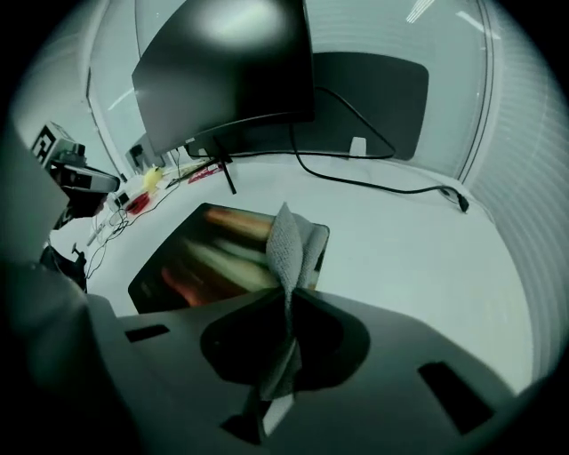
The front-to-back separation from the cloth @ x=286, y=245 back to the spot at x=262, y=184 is 13.5 cm.
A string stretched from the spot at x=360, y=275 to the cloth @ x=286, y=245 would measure 7.8 cm.
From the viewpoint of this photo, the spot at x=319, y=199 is 20.5 cm away.
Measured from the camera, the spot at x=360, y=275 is 11.6 cm away.
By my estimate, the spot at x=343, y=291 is 10.9 cm from the camera.
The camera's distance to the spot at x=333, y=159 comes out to 31.4 cm.
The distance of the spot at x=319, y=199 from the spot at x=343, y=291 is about 13.9 cm.
